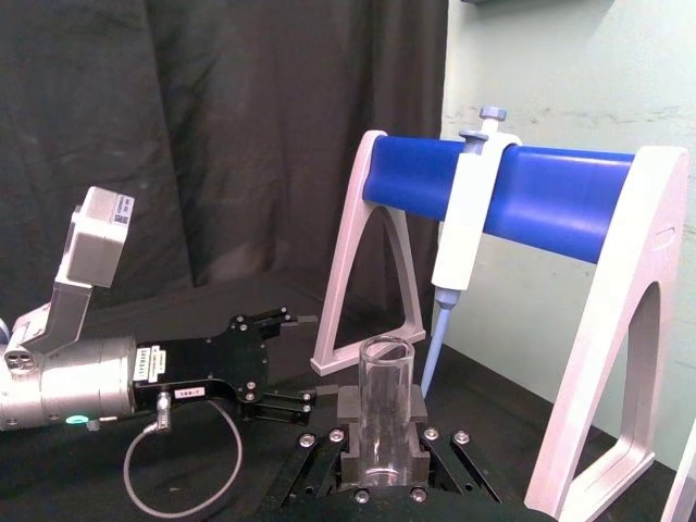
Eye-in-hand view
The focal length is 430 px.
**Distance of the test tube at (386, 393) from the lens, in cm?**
~13.6 centimetres

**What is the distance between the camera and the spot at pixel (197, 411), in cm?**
~44.8 centimetres

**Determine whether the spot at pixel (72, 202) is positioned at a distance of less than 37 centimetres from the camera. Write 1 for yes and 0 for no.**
0

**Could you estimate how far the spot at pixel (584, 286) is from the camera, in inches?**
~28.2 inches

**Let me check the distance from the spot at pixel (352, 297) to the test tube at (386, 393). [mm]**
~581 millimetres

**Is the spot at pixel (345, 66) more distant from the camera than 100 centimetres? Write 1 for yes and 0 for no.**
0

